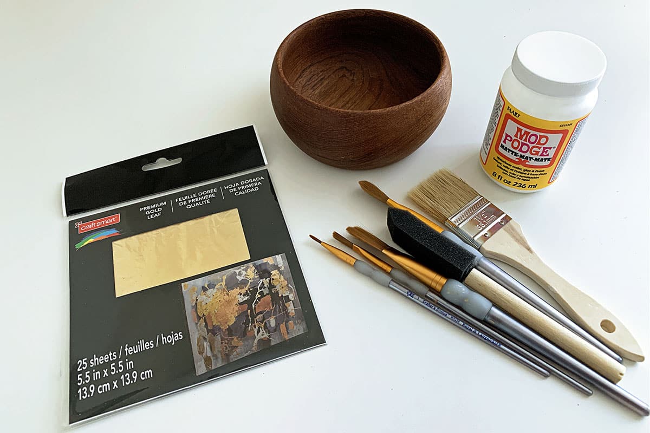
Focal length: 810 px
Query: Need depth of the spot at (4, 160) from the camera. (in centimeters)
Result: 63.3 centimeters
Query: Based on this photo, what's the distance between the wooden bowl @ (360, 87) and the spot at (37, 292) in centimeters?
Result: 28.1 centimeters
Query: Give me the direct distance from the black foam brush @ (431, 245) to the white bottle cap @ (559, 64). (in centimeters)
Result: 13.8 centimeters
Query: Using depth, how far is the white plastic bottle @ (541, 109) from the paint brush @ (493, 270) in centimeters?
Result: 10.6 centimeters
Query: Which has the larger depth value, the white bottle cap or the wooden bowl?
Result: the wooden bowl
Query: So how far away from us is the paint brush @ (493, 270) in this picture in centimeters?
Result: 51.8 centimeters
